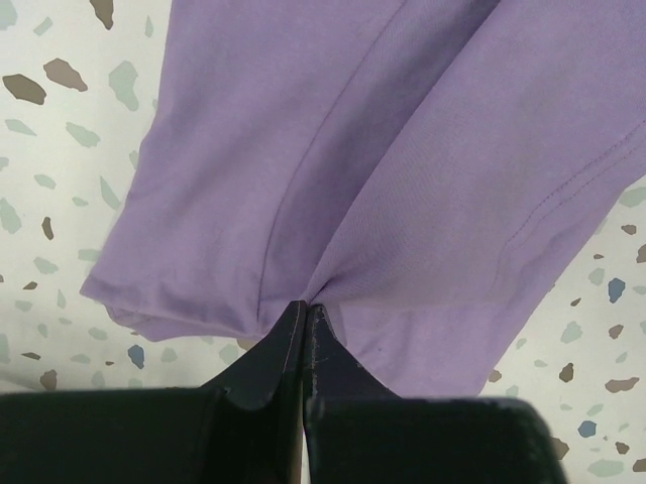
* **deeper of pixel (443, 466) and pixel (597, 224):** pixel (597, 224)
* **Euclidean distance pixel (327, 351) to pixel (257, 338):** 0.159 meters
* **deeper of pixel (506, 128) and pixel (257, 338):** pixel (257, 338)
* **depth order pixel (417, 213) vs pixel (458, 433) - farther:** pixel (417, 213)
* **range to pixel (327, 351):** 0.095 meters
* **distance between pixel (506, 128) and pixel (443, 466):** 0.172 meters
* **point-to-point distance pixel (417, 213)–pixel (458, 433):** 0.159 meters
